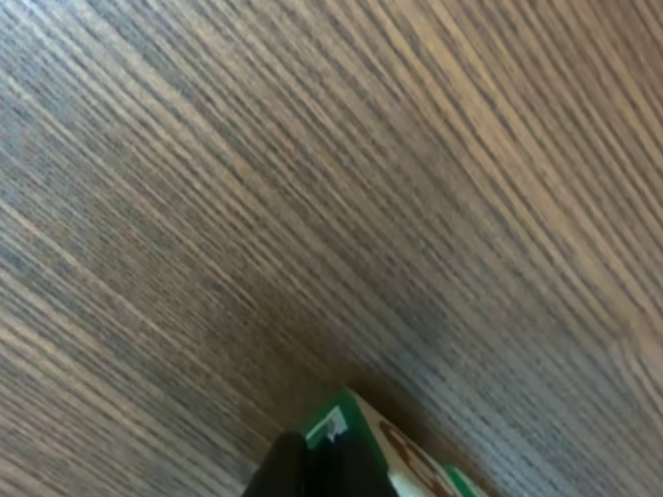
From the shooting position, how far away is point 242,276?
11.9cm

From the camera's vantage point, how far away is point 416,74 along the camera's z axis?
0.117m

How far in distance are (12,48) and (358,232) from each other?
0.066 meters

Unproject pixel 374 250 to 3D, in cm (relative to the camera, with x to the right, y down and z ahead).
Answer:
(0.8, 0.0, 12.4)

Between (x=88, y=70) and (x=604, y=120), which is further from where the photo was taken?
(x=604, y=120)

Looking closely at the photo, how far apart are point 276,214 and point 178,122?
0.023m

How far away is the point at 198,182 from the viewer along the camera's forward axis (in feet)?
0.370

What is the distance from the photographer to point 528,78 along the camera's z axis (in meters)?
0.122

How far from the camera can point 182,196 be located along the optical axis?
0.370 feet

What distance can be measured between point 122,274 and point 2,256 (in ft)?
0.065

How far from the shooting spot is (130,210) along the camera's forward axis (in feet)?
0.366

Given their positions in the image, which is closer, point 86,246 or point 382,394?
point 86,246

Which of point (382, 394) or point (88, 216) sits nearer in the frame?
point (88, 216)

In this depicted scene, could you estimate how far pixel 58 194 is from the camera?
10.8cm

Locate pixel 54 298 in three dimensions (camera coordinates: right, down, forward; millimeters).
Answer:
(-48, 9, 112)

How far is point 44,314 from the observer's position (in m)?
0.112

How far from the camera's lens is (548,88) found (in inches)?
4.86

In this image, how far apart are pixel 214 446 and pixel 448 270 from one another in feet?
0.187

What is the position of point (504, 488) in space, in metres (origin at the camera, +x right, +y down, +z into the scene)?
(0.038, 0.053, 0.145)
